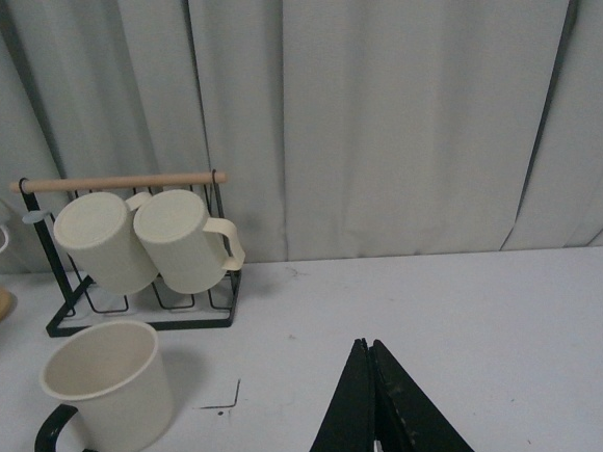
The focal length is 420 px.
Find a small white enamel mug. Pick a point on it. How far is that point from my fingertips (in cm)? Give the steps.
Where the fingertips would meet: at (350, 347), depth ≈ 10.0 cm
Small white enamel mug: at (94, 231), depth ≈ 41.0 cm
Forward = object depth - fingertip depth = 41.0 - 10.0 = 31.0 cm
Right of the fingertips ≈ -23.1 cm
Down from the fingertips ≈ -4.6 cm
Total distance = √(forward² + right² + down²) = √(31.0² + (-23.1)² + (-4.6)²) = 38.9 cm
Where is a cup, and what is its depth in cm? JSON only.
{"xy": [107, 376], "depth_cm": 39.8}
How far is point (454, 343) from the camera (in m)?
0.48
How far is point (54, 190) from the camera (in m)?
0.47
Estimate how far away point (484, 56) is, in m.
0.47
